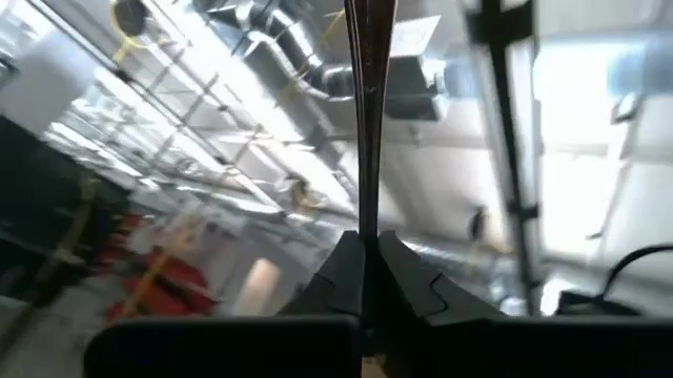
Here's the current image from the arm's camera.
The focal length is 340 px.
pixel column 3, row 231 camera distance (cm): 283
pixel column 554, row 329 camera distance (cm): 3
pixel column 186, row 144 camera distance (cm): 354
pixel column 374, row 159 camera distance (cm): 10
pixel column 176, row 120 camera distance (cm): 345
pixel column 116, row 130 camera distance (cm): 327
